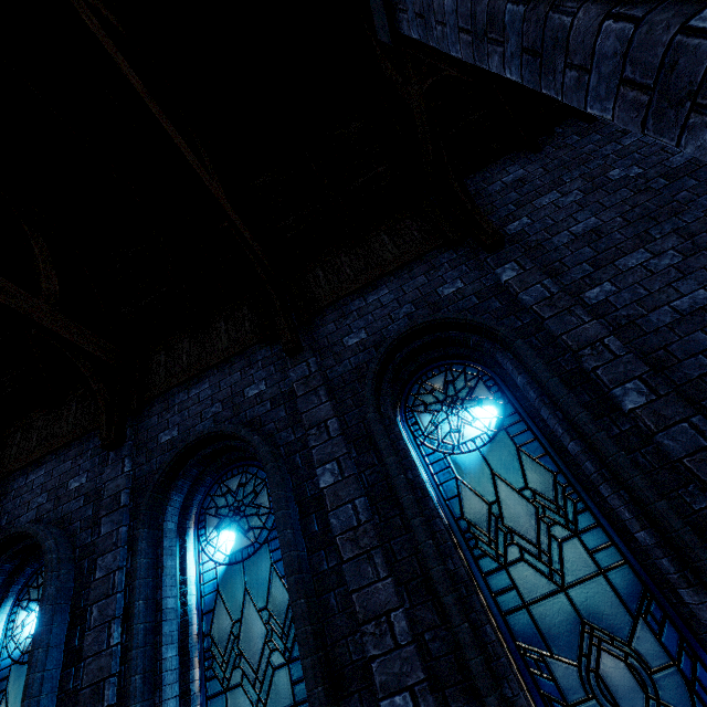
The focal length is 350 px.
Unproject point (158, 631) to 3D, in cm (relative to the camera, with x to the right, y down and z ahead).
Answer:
(-198, 282, 359)

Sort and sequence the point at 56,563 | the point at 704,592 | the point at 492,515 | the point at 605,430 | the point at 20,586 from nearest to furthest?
the point at 704,592, the point at 605,430, the point at 492,515, the point at 56,563, the point at 20,586

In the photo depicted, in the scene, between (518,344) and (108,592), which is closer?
(518,344)

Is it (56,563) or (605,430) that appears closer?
(605,430)

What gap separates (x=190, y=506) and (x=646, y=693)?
4778 millimetres

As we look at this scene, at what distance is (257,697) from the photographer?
339cm

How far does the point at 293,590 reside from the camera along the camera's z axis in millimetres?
3160

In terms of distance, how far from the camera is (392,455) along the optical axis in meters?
3.53

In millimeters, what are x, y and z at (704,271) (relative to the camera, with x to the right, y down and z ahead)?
(3653, -857, 3682)

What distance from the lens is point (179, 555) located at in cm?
433

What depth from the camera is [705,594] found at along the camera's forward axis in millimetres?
2457

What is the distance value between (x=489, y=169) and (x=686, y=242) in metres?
2.88

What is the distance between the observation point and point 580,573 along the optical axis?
121 inches

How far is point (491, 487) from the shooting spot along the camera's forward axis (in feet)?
12.0

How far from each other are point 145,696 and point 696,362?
233 inches

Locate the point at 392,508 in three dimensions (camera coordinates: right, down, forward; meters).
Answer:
(0.39, 1.54, 3.50)

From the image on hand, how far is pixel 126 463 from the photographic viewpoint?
16.2 ft

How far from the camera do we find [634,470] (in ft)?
9.12

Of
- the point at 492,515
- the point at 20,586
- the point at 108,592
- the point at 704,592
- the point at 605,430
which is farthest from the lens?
the point at 20,586

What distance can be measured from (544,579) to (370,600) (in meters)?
1.55

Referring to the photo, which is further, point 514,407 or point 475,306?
point 475,306

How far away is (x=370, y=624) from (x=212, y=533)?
94.3 inches

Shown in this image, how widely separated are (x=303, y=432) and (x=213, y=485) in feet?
5.29
